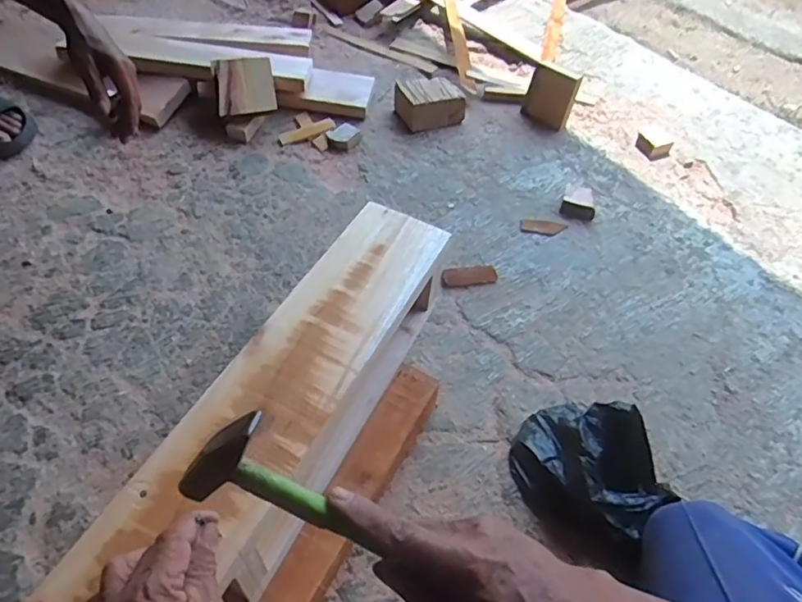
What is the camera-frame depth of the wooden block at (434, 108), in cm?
116.1
